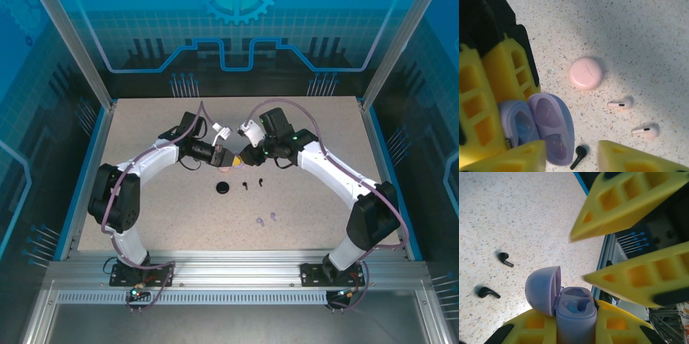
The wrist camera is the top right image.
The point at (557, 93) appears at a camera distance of 0.30 meters.
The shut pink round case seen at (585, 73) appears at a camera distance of 0.28 meters.
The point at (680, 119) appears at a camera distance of 0.27 meters.
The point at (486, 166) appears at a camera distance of 0.07 meters.
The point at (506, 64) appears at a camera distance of 0.10 meters.
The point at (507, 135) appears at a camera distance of 0.09 meters.
